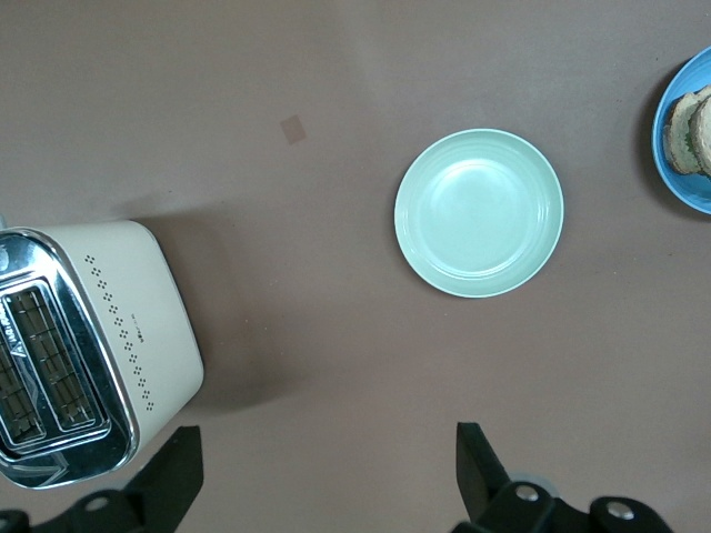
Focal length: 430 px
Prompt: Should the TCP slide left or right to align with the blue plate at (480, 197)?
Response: Right.

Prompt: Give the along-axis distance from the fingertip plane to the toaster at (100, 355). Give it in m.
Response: 0.227 m.

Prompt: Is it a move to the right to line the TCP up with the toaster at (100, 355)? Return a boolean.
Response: False

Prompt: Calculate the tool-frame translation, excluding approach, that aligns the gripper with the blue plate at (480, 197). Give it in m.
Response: 0.158 m to the right, then 0.120 m up.

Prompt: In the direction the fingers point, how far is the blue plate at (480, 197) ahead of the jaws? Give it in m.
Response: 0.372 m.

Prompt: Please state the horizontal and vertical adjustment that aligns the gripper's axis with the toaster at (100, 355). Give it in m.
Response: 0.229 m to the left, then 0.036 m down.

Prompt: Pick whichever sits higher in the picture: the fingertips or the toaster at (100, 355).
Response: The toaster at (100, 355).

